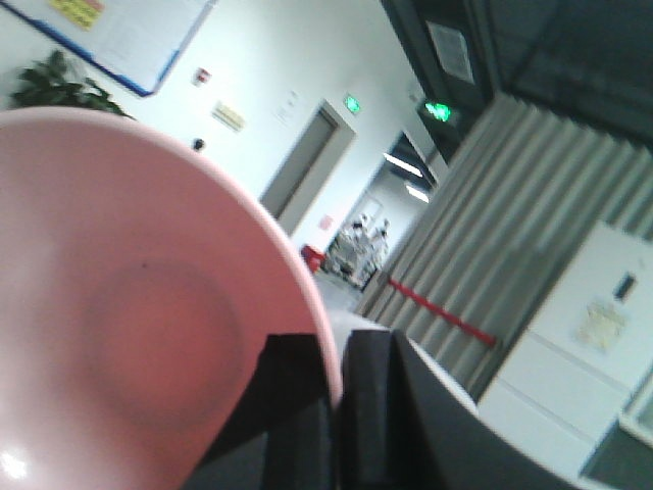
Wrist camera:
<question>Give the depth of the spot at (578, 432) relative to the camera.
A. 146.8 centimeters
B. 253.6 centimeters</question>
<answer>B</answer>
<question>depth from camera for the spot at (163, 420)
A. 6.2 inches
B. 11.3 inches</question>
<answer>A</answer>
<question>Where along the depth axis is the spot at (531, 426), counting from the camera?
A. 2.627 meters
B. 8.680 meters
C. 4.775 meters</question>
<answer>A</answer>
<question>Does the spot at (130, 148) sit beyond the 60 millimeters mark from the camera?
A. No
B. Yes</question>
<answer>B</answer>
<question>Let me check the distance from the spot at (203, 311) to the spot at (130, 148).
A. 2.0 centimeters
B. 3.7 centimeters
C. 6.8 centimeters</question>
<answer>C</answer>
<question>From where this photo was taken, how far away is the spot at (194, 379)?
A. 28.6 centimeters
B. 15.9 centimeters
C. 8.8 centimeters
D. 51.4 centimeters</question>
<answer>B</answer>
